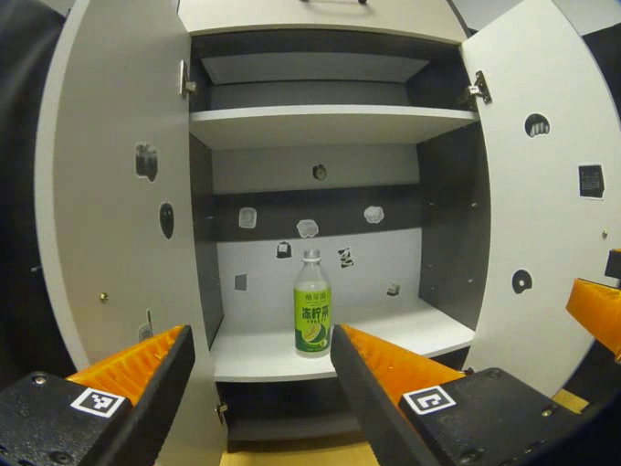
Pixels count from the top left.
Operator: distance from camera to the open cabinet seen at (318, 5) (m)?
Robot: 0.318 meters
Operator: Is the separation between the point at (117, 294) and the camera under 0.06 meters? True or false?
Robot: False
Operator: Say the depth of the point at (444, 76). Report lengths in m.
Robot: 0.453 meters
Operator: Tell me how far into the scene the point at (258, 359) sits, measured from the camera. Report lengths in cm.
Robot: 45.9 centimeters
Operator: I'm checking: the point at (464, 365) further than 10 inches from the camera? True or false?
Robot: True
